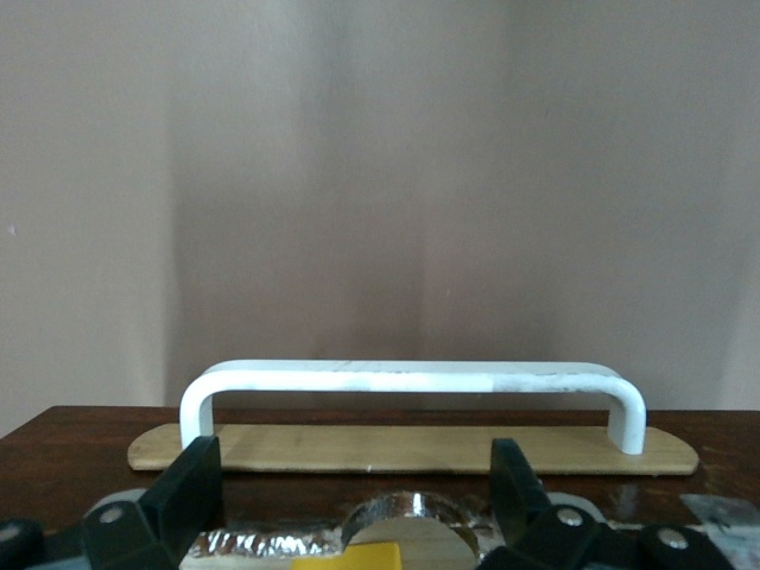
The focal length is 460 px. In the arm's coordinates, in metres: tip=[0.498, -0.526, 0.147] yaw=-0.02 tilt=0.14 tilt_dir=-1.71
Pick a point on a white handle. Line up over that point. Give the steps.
White handle: at (386, 377)
Spot straight below the gripper: (357, 447)
Gap right in the picture ≈ 0.012 m
Gap up in the picture ≈ 0.024 m
Picture right, in the arm's axes = (cos(yaw), sin(yaw)) = (cos(-0.02), sin(-0.02)) = (1.000, -0.020)
Picture up, in the arm's axes = (-sin(yaw), cos(yaw)) = (0.020, 1.000)
Move = gap right · picture right + gap up · picture up = 0.012 · (1.000, -0.020) + 0.024 · (0.020, 1.000) = (0.012, 0.024) m
Goal = tip + move = (0.498, -0.526) + (0.012, 0.024) = (0.510, -0.502) m
Length of the move = √(0.012² + 0.024²) = 0.027 m
Lined up to begin with (within 0.02 m)? 0.027 ≥ 0.02, so no
